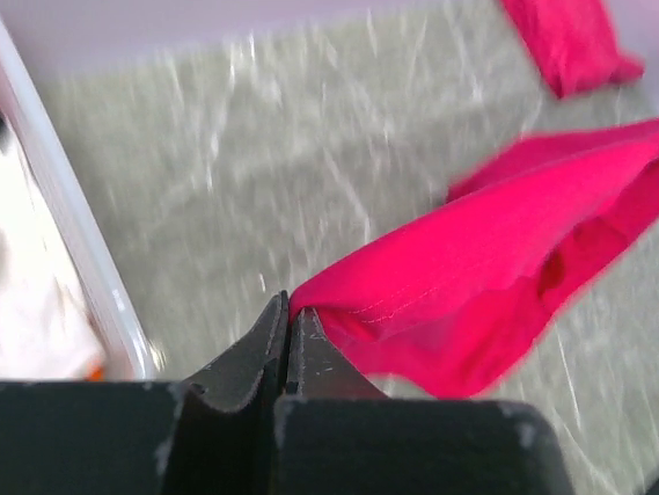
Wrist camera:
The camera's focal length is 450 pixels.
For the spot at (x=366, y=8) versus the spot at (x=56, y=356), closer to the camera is the spot at (x=56, y=356).
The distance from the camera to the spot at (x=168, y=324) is 0.415 m.
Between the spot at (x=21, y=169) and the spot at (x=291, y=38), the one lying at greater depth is the spot at (x=291, y=38).
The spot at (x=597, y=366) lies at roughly 0.596 m from the camera.
